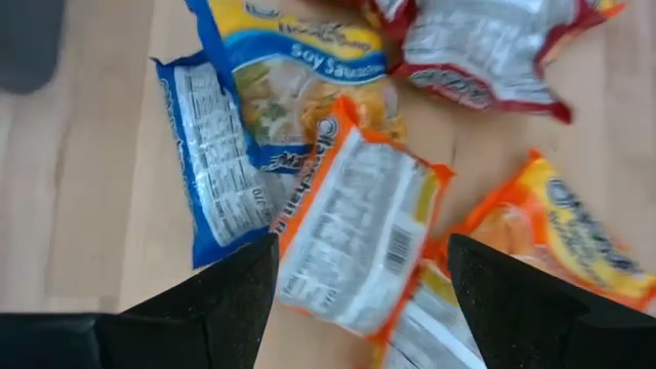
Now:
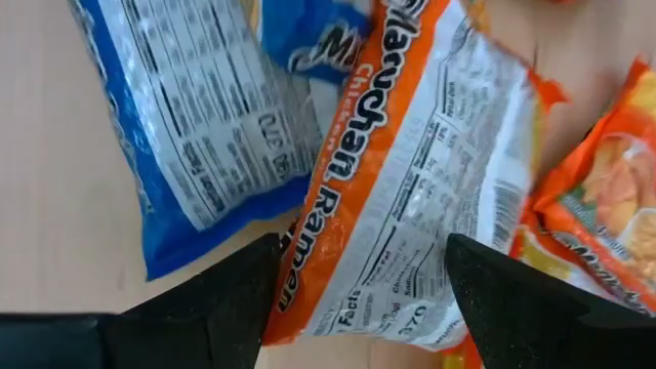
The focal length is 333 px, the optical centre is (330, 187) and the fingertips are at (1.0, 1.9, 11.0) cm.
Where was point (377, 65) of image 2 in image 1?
[313, 162]
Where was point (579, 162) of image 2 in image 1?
[474, 219]
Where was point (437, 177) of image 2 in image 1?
[342, 219]
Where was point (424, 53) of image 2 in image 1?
[333, 156]
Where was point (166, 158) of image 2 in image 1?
[207, 208]
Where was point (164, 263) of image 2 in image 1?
[203, 261]
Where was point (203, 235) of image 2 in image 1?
[222, 248]
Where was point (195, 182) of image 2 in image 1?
[220, 221]
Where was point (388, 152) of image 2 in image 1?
[311, 204]
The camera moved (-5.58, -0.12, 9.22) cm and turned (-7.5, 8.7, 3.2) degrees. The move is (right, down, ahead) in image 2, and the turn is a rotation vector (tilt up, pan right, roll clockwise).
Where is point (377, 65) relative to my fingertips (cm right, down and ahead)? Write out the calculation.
In image 1: (313, 162)
Lens distortion: small
Without the rotation = (313, 162) rotated by (7.5, -8.7, -3.2) degrees = (258, 119)
Disparity in x = 258 - 377 = -119 px
Pixels from centre = 258 - 330 = -72 px
Depth = (focal length * move right - pixels from centre * move ahead) / disparity = (333 * (-5.58) - (-72) * 9.22) / (-119) = (-1858.14 - (-663.84)) / (-119) = -1194.3 / (-119) = 10.0 cm
Right of the camera = (x - centre x) * depth / focal length = (377 - 330) * 10.0 / 333 = 1.4 cm
Down from the camera = (y - centre y) * depth / focal length = (65 - 187) * 10.0 / 333 = -3.7 cm
Offset = (right, down, depth) - fingertips = (1.4, -3.7, 10.0) - (1.0, 1.9, 11.0) = (0.4, -5.6, -1.0) cm
If I closed now, would that point be between the fingertips? no
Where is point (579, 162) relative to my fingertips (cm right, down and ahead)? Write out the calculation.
In image 1: (474, 219)
Lens distortion: small
Without the rotation = (474, 219) rotated by (7.5, -8.7, -3.2) degrees = (417, 168)
Disparity in x = 417 - 579 = -162 px
Pixels from centre = 417 - 330 = 87 px
Depth = (focal length * move right - pixels from centre * move ahead) / disparity = (333 * (-5.58) - 87 * 9.22) / (-162) = (-1858.14 - 802.14) / (-162) = -2660.28 / (-162) = 16.4 cm
Right of the camera ~ 12.4 cm
Down from the camera ~ -1.3 cm
Offset = (right, down, depth) - fingertips = (12.4, -1.3, 16.4) - (1.0, 1.9, 11.0) = (11.4, -3.2, 5.4) cm
If I closed now, would that point be between the fingertips? no
